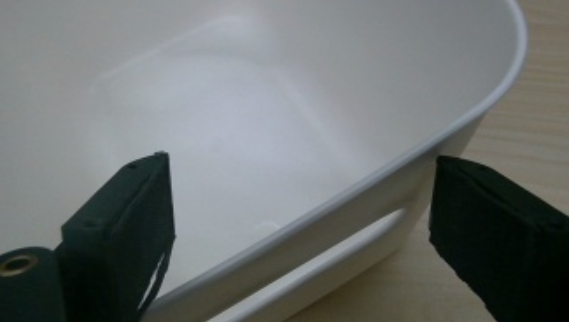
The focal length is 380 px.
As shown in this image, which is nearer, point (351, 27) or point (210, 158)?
point (351, 27)

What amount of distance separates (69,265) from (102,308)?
0.033 ft

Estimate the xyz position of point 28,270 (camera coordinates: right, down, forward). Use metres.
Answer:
(-0.042, 0.018, 0.061)

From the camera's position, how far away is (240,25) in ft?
1.00

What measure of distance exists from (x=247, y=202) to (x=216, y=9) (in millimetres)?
167

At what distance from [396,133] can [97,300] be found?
0.18 meters

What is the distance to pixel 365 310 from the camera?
209 millimetres

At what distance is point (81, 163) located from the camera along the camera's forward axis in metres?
0.25

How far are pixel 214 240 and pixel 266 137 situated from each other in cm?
7.6

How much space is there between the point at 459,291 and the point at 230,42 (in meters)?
0.23

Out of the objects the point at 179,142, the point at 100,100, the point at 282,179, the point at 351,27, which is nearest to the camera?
the point at 351,27

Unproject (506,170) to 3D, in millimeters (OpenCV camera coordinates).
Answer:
(137, 6, 239)

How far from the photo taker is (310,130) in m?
0.26

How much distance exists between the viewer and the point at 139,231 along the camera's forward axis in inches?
2.99

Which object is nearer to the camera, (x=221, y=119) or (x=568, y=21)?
(x=221, y=119)

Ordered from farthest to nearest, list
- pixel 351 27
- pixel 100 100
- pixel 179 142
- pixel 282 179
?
pixel 100 100, pixel 179 142, pixel 282 179, pixel 351 27

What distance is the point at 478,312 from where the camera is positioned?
20.3 centimetres

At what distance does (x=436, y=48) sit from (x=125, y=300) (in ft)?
0.54

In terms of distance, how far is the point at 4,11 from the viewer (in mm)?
240

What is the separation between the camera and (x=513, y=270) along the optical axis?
0.07 metres

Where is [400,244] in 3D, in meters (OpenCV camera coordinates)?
(0.063, 0.046, 0.213)

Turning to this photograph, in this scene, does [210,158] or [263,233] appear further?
[210,158]

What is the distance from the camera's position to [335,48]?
0.784ft
